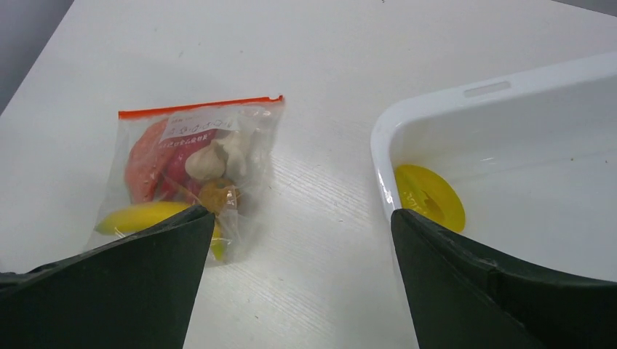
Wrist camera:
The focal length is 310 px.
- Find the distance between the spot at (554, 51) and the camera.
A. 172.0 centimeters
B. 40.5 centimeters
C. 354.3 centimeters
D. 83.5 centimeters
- B
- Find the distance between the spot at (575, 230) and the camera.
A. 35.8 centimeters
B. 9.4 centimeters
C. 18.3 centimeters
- A
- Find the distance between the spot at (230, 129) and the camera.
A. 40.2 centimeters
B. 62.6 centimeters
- A
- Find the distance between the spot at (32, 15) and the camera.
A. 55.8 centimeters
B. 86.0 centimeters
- A
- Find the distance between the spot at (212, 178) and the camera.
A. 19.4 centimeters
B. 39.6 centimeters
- B
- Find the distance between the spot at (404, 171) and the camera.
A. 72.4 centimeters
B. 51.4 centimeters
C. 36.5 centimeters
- C
